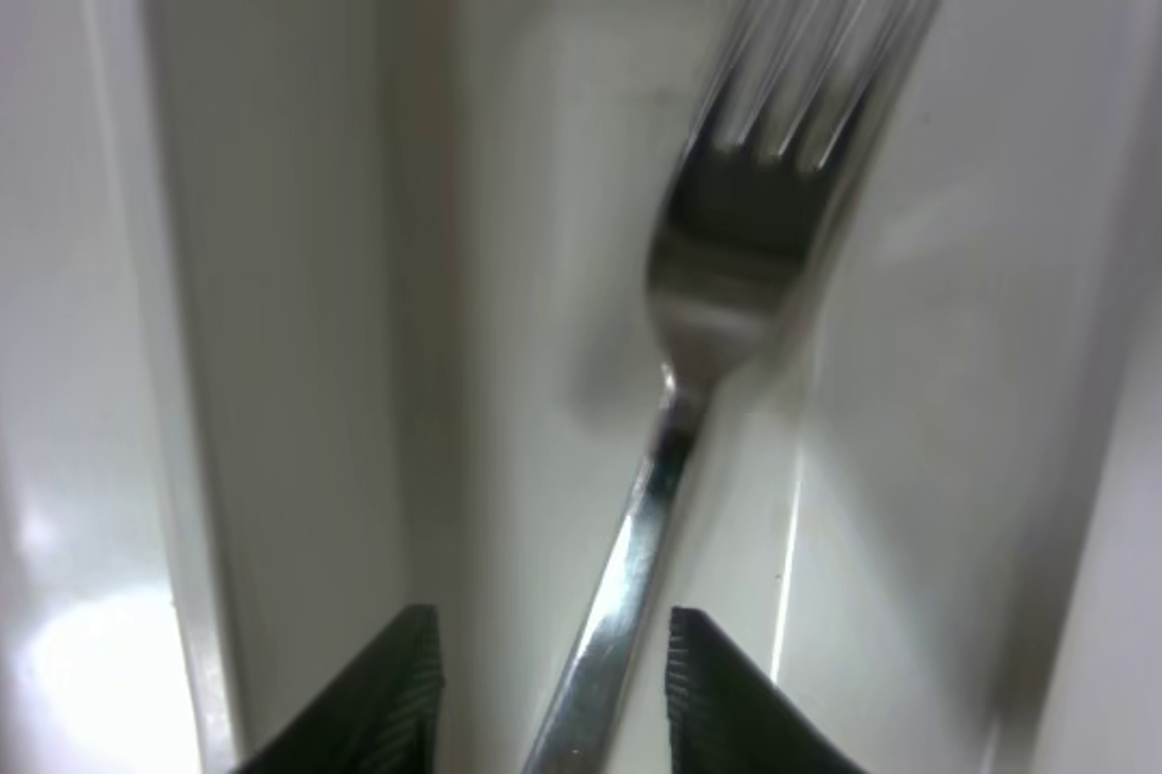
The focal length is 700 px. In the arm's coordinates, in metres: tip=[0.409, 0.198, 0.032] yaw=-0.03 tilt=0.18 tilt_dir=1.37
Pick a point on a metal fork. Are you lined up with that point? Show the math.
Metal fork: at (758, 173)
Where the gripper would land: (539, 520)
Error right in the picture ≈ 0.035 m
Error up in the picture ≈ 0.062 m
Picture right, in the arm's axes = (cos(yaw), sin(yaw)) = (cos(-0.03), sin(-0.03)) = (1.000, -0.030)
Picture up, in the arm's axes = (-sin(yaw), cos(yaw)) = (0.030, 1.000)
Move = error right × picture right + error up × picture up = 0.035 × (1.000, -0.030) + 0.062 × (0.030, 1.000) = (0.037, 0.061) m
Goal = tip + move = (0.409, 0.198) + (0.037, 0.061) = (0.446, 0.259) m
Distance to move = √(0.037² + 0.061²) = 0.071 m
Lined up (within 0.02 m)? 0.071 ≥ 0.02, so no
